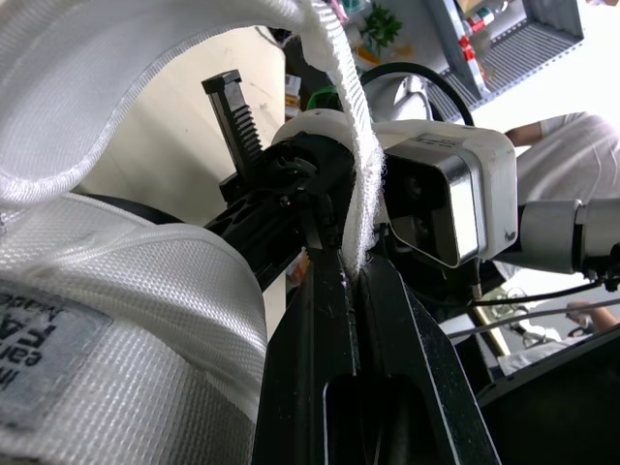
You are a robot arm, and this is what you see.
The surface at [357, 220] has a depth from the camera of 3.3 inches.
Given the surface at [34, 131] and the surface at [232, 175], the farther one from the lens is the surface at [232, 175].
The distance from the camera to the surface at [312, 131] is 6.6 inches.
